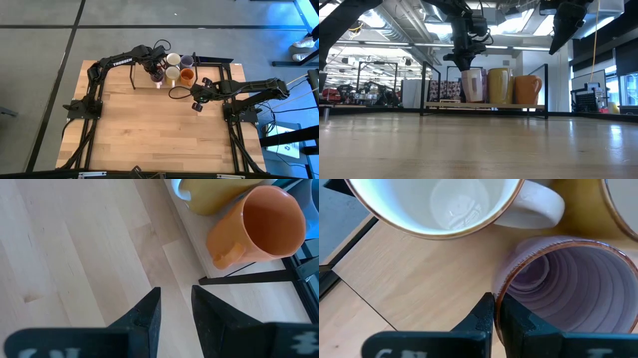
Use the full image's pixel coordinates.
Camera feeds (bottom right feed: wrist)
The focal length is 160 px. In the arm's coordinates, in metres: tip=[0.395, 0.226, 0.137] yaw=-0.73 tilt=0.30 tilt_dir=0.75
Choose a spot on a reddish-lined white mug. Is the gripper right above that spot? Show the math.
Reddish-lined white mug: at (568, 293)
Where the gripper would land: (485, 281)
Error right in the image ≈ 0.075 m
Error up in the image ≈ -0.006 m
Image right, in the arm's axes = (cos(yaw), sin(yaw)) = (cos(-0.73), sin(-0.73)) = (0.745, -0.667)
Image up, in the arm's axes = (-sin(yaw), cos(yaw)) = (0.667, 0.745)
Move = error right * image right + error up * image up = 0.075 * (0.745, -0.667) + (-0.006) * (0.667, 0.745) = (0.052, -0.054) m
Target = tip + move = (0.395, 0.226) + (0.052, -0.054) = (0.447, 0.172) m
Length of the move = sqrt(0.052^2 + (-0.054)^2) = 0.075 m
Lined up (within 0.02 m)? 0.075 >= 0.02, so no
